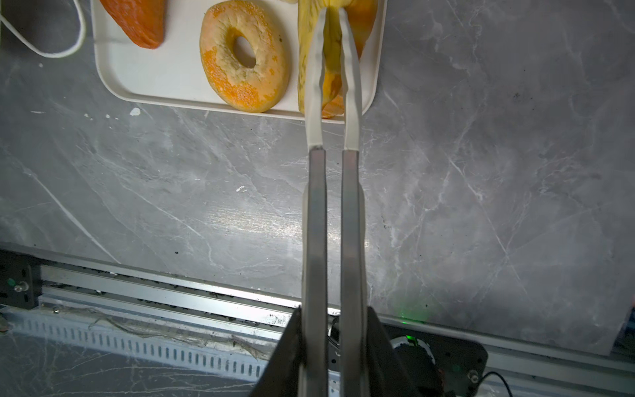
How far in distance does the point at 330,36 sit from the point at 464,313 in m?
0.322

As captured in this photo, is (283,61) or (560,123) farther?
(560,123)

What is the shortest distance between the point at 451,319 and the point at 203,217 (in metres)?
0.337

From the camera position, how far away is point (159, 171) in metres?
0.272

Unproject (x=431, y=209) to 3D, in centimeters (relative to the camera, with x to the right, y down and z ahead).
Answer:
(11.6, 1.9, 26.1)

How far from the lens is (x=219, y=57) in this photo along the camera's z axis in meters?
0.208

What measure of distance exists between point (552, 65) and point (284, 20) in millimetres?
280

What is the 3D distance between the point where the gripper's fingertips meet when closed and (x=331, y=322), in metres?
0.219

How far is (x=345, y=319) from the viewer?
0.079 meters

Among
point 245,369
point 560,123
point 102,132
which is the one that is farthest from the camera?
point 245,369

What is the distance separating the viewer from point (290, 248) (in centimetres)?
27.9

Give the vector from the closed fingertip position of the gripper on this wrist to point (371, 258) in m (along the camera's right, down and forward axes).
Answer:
(0.049, 0.027, 0.181)

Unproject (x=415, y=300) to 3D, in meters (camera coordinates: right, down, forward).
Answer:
(0.105, 0.128, 0.282)

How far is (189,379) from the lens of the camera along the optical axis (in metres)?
0.314

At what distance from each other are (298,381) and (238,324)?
0.918 ft

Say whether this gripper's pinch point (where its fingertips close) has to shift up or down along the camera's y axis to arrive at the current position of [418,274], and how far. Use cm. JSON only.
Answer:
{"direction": "down", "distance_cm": 4.5}

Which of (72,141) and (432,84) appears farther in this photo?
(72,141)

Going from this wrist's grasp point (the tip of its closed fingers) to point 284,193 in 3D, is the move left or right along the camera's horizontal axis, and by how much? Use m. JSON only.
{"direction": "left", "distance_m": 0.056}

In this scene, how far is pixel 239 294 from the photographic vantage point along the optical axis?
0.294m

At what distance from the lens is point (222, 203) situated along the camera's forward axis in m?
0.274

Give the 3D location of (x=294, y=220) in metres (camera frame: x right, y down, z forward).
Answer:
(-0.045, 0.033, 0.273)

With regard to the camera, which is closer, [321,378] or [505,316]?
[321,378]

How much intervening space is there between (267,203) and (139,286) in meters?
0.213

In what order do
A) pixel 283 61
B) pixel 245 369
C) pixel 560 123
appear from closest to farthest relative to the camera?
1. pixel 283 61
2. pixel 560 123
3. pixel 245 369

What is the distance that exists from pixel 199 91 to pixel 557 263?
0.456 m

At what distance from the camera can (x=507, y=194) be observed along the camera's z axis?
25.3 centimetres

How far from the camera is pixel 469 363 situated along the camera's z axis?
280mm
